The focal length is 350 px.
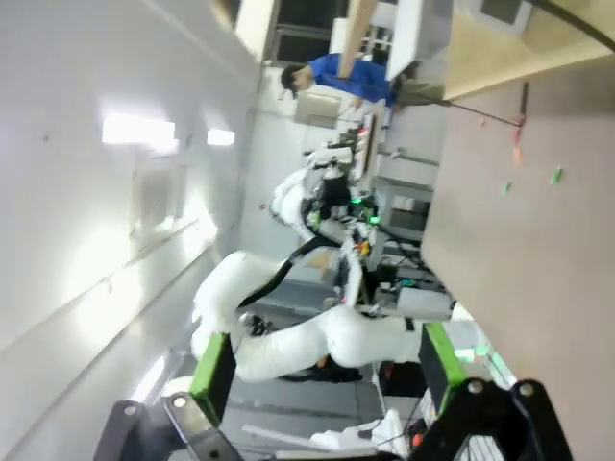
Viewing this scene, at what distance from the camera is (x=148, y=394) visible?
9.679ft

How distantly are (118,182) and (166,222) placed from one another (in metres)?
1.00

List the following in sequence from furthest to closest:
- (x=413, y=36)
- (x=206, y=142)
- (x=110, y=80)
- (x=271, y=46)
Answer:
(x=271, y=46)
(x=206, y=142)
(x=110, y=80)
(x=413, y=36)

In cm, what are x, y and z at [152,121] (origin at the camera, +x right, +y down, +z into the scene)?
(-135.2, -100.7, 264.8)

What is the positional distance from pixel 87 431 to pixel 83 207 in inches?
66.57

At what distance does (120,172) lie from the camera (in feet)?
7.57

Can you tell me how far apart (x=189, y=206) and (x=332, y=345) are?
135.93 inches

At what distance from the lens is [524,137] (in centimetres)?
50.6

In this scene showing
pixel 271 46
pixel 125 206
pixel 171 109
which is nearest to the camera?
pixel 125 206

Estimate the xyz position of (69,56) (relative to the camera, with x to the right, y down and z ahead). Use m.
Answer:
(-1.392, -1.059, 1.458)

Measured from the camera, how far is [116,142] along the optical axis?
2180mm

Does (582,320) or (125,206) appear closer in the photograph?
(582,320)

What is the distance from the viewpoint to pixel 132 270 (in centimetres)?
267.0

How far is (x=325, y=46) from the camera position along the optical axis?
5.60 meters

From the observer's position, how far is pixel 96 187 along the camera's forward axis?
6.716 feet

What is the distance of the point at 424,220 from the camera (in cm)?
269.6

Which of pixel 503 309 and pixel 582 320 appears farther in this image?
pixel 503 309

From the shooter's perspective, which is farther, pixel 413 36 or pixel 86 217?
pixel 86 217

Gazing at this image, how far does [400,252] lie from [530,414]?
2477 millimetres

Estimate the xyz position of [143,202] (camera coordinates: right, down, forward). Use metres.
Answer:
(-1.442, -0.315, 2.760)

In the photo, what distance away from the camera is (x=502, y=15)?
272mm

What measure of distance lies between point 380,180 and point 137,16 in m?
2.32

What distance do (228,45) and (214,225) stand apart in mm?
2540
